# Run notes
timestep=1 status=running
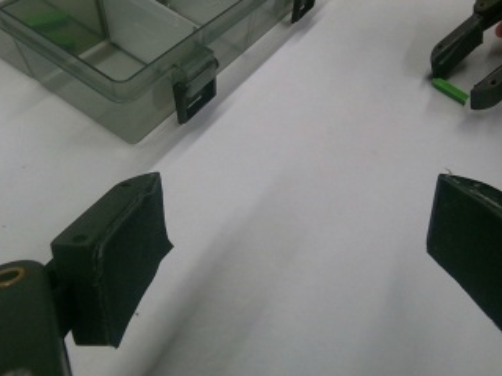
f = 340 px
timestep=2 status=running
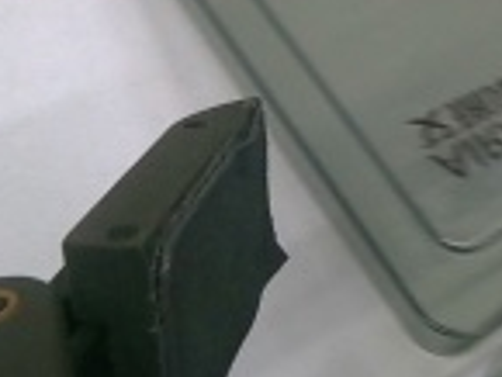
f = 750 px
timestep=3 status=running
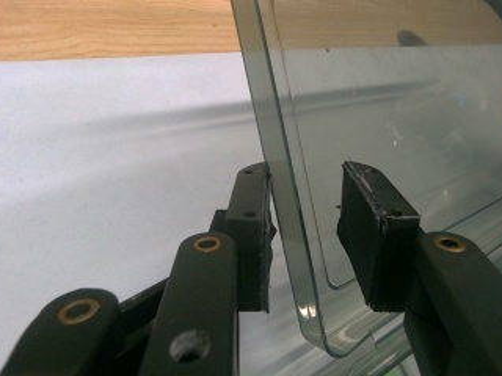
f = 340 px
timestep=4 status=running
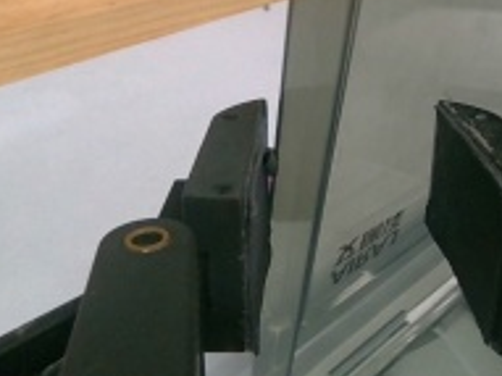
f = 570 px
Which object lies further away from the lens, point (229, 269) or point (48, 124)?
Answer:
point (48, 124)
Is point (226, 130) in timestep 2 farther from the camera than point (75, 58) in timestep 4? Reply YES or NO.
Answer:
NO
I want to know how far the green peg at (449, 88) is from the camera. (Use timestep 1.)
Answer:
about 221 mm
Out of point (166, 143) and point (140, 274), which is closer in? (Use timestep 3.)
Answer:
point (140, 274)
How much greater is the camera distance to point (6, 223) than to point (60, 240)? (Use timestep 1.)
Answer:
about 69 mm
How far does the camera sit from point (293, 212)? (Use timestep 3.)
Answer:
about 105 mm
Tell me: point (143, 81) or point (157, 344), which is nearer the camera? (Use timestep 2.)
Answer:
point (157, 344)
